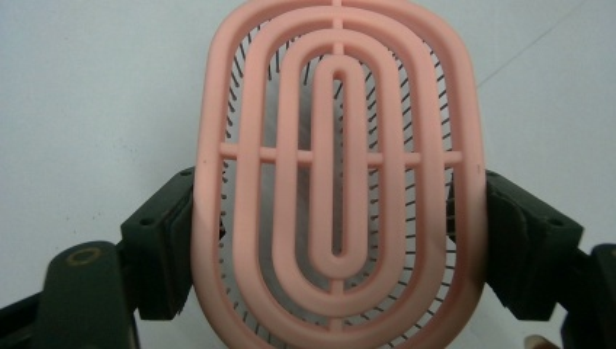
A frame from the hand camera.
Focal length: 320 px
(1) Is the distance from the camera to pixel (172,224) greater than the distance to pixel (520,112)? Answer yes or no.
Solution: no
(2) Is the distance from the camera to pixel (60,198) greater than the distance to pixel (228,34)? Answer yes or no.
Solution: yes
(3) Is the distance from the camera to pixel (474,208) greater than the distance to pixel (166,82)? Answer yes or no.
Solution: no
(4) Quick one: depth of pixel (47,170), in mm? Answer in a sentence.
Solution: Pixel (47,170) sits 121 mm from the camera.
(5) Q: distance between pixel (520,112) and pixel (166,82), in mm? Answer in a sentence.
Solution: In the real scene, pixel (520,112) and pixel (166,82) are separated by 164 mm, point to point.
